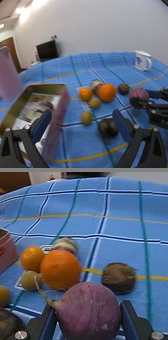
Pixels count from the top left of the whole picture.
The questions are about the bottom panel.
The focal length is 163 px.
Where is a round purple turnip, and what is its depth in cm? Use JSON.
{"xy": [90, 317], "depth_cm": 9.4}
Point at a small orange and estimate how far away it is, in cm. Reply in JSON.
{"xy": [32, 258], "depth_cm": 20.8}
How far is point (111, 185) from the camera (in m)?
0.354
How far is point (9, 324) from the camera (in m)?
0.136
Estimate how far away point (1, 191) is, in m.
2.905
